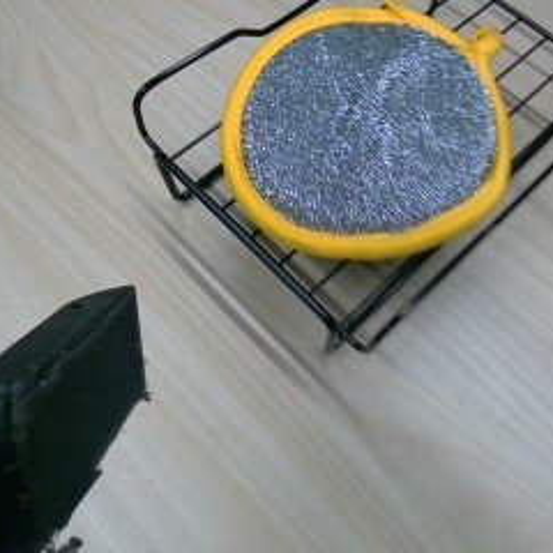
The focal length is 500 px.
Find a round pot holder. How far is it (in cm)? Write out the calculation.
Pixel: (365, 127)
Endpoints: (222, 142), (506, 120)
Size in the image = √((506 − 222)² + (142 − 120)²) = 285 px
Actual size ≈ 11.7 cm
Depth = focal length × actual size ÷ size in the image = 500 × 11.7 ÷ 285 = 20.5 cm
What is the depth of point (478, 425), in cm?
21.8
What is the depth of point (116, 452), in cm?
20.7
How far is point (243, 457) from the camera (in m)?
0.209
